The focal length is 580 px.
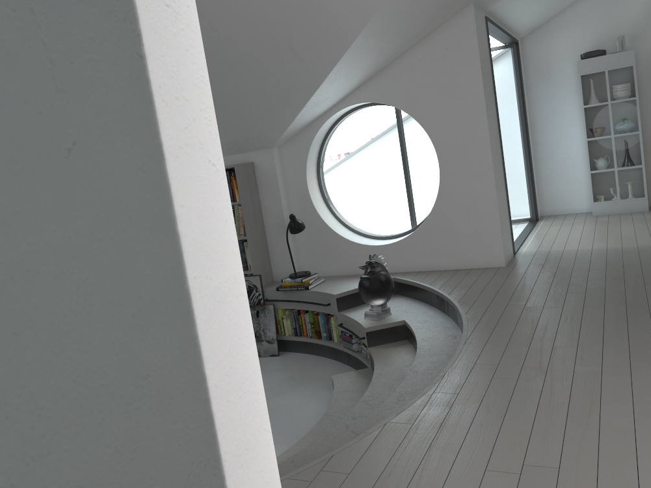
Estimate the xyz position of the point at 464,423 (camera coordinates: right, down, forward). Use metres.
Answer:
(0.63, 0.81, 2.63)

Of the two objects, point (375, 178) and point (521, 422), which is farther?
point (375, 178)

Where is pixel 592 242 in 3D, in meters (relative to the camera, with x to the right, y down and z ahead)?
(2.75, -0.01, 5.92)

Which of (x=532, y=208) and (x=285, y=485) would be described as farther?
(x=532, y=208)

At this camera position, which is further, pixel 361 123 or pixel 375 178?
pixel 361 123

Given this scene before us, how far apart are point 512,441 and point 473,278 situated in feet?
9.54

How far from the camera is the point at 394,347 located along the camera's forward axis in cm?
480

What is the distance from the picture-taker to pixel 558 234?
664 cm

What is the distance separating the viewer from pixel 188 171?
1.00 m

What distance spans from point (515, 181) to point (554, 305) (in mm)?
26043

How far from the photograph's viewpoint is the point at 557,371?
302 centimetres

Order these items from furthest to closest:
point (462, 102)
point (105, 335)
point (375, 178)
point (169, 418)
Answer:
point (375, 178), point (462, 102), point (169, 418), point (105, 335)

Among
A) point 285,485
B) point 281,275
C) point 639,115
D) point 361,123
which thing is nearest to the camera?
point 285,485

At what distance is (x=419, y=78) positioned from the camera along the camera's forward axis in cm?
547

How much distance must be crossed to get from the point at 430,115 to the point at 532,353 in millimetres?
2865

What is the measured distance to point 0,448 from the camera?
0.68m

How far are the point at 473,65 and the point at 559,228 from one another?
272 cm

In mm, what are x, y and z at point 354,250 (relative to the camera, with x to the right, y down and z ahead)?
(312, 68, 6144)

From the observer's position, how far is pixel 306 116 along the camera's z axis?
18.8 feet

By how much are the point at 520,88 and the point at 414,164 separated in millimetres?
35410

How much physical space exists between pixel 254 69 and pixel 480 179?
7.57 ft

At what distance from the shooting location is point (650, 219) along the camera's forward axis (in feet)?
21.7

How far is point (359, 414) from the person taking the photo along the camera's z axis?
3.69 m
